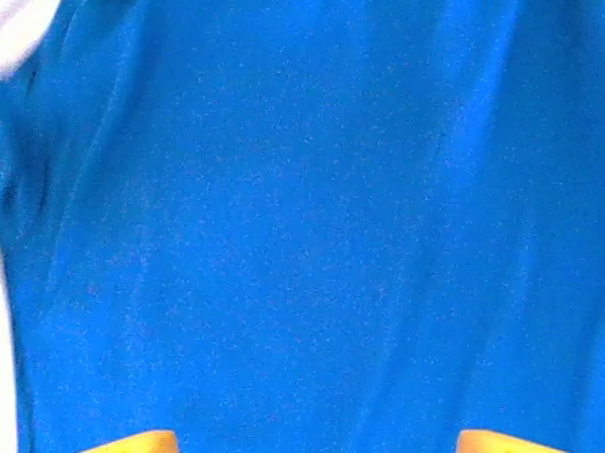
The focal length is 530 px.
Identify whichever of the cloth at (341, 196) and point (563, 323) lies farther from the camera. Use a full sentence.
Comparing how far the cloth at (341, 196) and point (563, 323) are from the camera, the farther is the cloth at (341, 196).
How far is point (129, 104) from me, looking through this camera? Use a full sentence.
Measured from the camera, point (129, 104) is 36.1 cm away.
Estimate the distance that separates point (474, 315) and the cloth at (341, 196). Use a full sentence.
Measured point to point, point (474, 315) and the cloth at (341, 196) are 8.6 cm apart.
